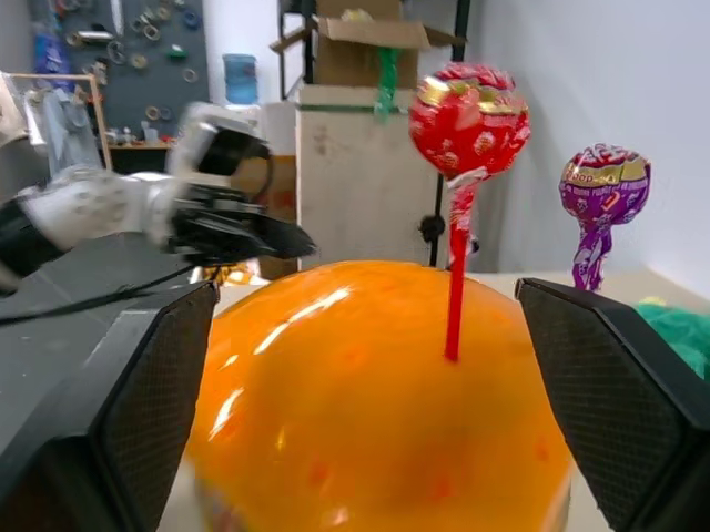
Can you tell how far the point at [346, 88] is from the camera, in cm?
91.2 centimeters
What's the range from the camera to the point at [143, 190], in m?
0.374 meters
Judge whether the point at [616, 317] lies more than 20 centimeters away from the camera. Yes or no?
No
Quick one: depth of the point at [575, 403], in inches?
3.2 inches
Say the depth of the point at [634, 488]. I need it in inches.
2.6 inches
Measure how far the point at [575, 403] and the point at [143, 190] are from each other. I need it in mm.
376 millimeters
